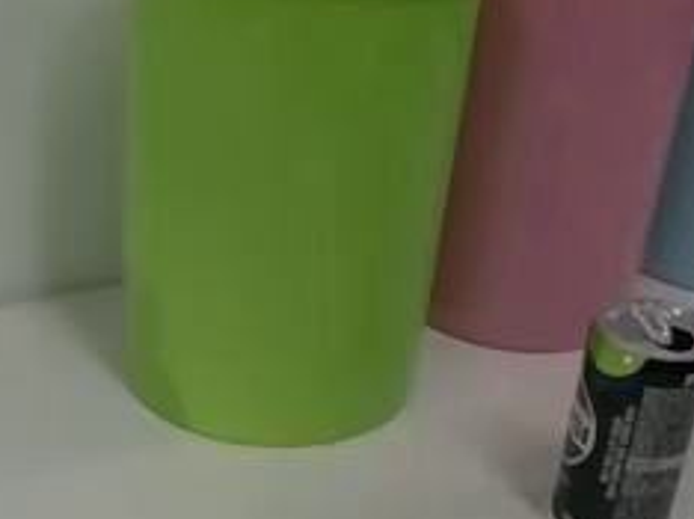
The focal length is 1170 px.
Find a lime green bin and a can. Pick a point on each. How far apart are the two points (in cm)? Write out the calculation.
Lime green bin: at (292, 126), depth ~ 45.4 cm
Can: at (645, 378), depth ~ 44.4 cm
Offset across the image ~ 16.7 cm
Depth offset = 45.4 - 44.4 = 1.0 cm
Distance = sqrt(offset across the image**2 + depth offset**2) = sqrt(16.7**2 + 1.0**2) = 16.7 cm
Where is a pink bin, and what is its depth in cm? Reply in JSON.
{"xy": [579, 66], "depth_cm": 56.1}
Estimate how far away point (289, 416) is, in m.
0.515
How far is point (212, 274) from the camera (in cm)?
48.8
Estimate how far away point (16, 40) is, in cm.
54.9
